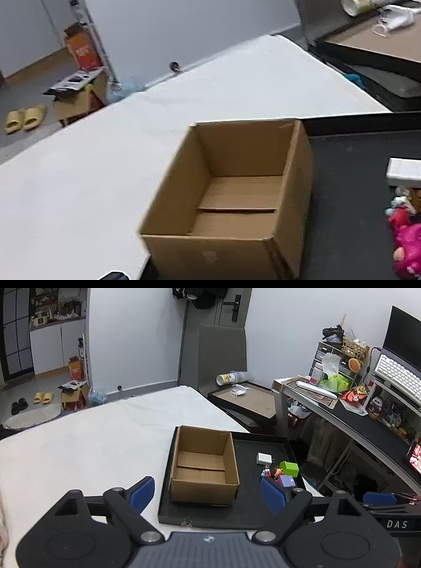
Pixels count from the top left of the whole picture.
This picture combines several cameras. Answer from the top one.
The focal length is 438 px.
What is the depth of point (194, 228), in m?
0.589
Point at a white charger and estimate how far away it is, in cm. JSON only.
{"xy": [405, 171], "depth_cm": 55.8}
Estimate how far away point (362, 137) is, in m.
0.660
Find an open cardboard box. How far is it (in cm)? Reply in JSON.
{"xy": [233, 214], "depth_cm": 59.4}
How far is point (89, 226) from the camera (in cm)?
65.9
